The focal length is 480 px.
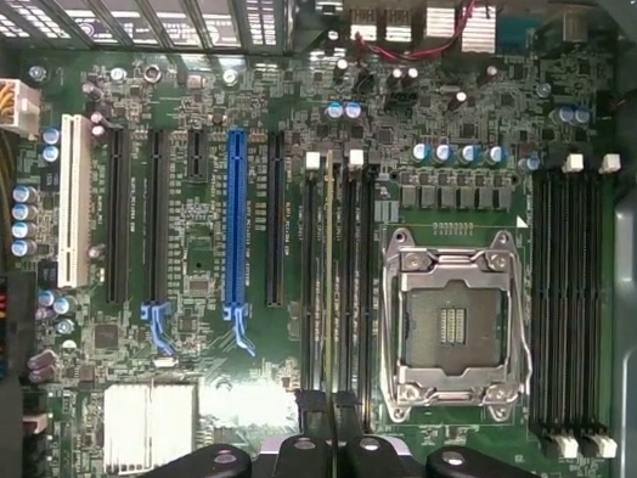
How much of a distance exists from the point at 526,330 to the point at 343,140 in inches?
5.60

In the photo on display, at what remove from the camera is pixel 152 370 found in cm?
24.8

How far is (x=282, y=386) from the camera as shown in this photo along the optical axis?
0.829 feet

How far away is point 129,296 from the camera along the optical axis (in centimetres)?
24.6

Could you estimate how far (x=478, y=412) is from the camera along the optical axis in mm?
261

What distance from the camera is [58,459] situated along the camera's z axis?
0.803ft

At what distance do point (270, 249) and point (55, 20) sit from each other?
14.7 centimetres

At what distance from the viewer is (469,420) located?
10.27 inches

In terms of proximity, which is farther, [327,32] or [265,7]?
[327,32]

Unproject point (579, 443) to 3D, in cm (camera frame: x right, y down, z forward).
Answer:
(13.5, 10.6, 25.2)

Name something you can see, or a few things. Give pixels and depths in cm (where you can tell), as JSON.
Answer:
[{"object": "ram", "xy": [330, 285]}, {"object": "CPU socket", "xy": [452, 320], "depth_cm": 25.7}]

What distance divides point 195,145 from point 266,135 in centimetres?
3.8

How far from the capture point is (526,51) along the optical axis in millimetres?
262

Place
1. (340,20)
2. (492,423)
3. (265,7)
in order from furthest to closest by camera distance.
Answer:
(492,423) → (340,20) → (265,7)

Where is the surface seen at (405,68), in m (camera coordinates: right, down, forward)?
(0.046, -0.090, 0.251)

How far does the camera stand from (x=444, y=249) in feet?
0.839

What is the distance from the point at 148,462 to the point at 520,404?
0.650 feet

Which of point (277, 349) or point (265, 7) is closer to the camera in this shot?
point (265, 7)
